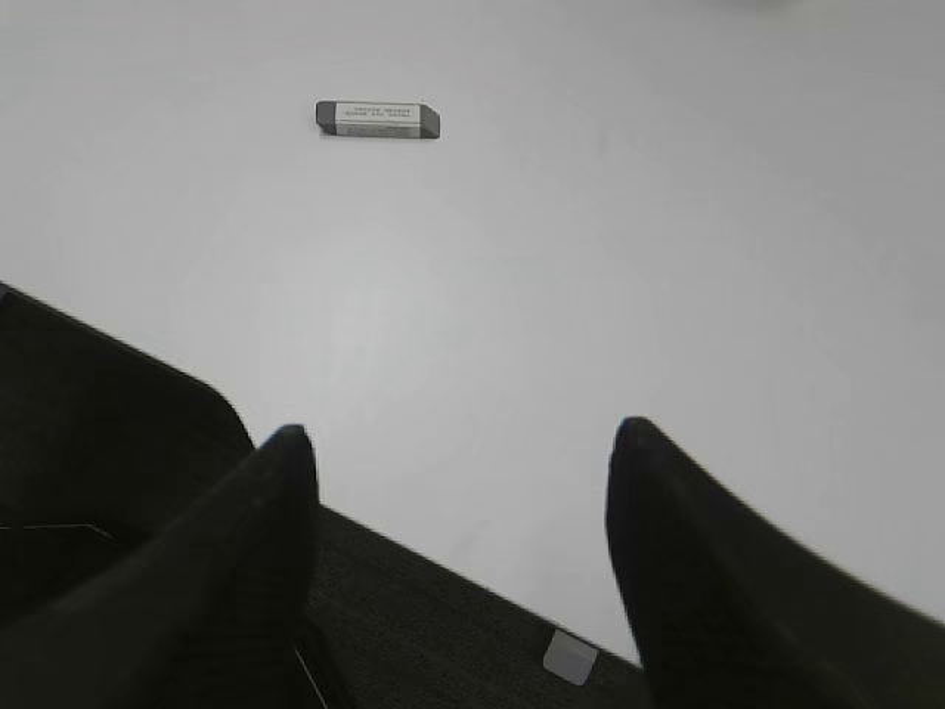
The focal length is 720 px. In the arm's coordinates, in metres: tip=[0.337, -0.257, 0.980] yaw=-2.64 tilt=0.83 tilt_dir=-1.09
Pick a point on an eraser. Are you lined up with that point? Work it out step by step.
Eraser: at (352, 118)
Where the gripper would land if lowered straight down: (449, 573)
Offset right in the image ≈ -0.050 m
Offset up in the image ≈ 0.223 m
Image right, in the arm's axes = (cos(yaw), sin(yaw)) = (cos(-2.64), sin(-2.64)) = (-0.877, -0.481)
Image up, in the arm's axes = (-sin(yaw), cos(yaw)) = (0.481, -0.877)
Move = offset right · image right + offset up · image up = -0.050 · (-0.877, -0.481) + 0.223 · (0.481, -0.877) = (0.151, -0.172) m
Target = tip + move = (0.337, -0.257) + (0.151, -0.172) = (0.488, -0.429) m
Length of the move = √(0.151² + (-0.172)²) = 0.229 m
Lined up (within 0.02 m)? 0.229 ≥ 0.02, so no
